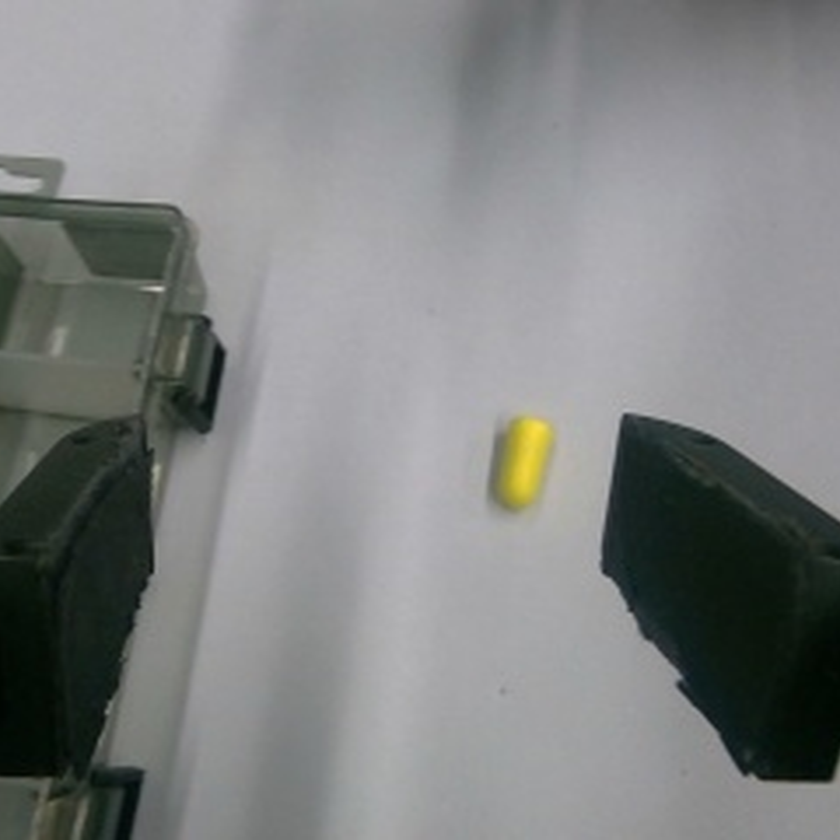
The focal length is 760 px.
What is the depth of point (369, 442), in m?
0.23
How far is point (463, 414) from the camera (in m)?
0.23
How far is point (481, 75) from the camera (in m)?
0.27
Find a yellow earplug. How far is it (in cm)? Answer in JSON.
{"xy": [530, 435], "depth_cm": 21.2}
